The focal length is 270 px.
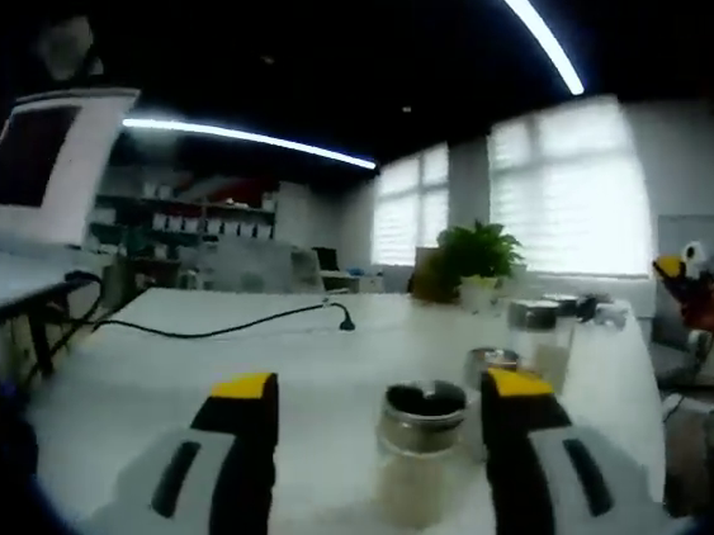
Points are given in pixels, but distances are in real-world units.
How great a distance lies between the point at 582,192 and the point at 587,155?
38.8 centimetres

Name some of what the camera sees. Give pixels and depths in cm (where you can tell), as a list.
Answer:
- white worktop (285, 351): 41.6 cm
- black cable (222, 330)
- bottle (421, 464)
- potted plant (477, 255): 100.3 cm

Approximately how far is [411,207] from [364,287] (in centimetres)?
146.8

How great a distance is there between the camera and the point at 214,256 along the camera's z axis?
1.32 meters

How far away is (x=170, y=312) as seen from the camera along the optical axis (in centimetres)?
53.4

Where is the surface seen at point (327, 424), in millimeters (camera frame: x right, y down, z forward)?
(-30, 148, 219)

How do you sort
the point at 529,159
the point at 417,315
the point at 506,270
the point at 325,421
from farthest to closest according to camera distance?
the point at 529,159, the point at 506,270, the point at 417,315, the point at 325,421

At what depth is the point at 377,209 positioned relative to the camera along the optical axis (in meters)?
4.66

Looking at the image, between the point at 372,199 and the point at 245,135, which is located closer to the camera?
the point at 245,135

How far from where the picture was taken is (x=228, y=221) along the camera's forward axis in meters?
4.62

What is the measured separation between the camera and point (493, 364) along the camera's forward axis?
0.16 meters

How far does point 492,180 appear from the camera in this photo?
2.63 meters

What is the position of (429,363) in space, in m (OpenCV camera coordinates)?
(0.113, 0.155, 0.394)

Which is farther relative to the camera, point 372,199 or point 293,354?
point 372,199

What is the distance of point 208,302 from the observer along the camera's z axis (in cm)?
74.2

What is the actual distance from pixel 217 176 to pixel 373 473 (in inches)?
218.95

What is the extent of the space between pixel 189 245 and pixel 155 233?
791 millimetres

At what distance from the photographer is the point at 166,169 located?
399.7cm
